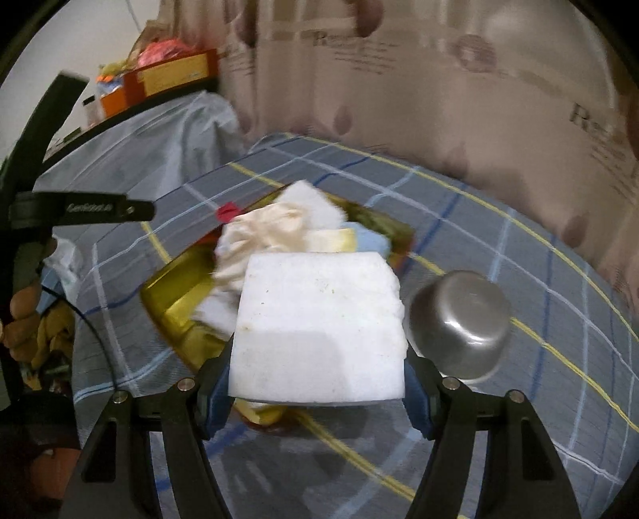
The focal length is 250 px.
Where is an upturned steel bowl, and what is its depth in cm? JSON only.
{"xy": [459, 319], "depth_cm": 18.2}
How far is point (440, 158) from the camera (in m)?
0.402
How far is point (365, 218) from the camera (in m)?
0.277
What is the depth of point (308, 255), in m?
0.116
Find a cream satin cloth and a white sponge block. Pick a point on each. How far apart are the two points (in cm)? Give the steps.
Cream satin cloth: at (272, 228), depth ≈ 17.7 cm
White sponge block: at (320, 327), depth ≈ 9.6 cm
Offset across the image ≈ 6.4 cm
Depth offset = 17.7 - 9.6 = 8.1 cm
Total distance = sqrt(offset across the image^2 + depth offset^2) = sqrt(6.4^2 + 8.1^2) = 10.3 cm
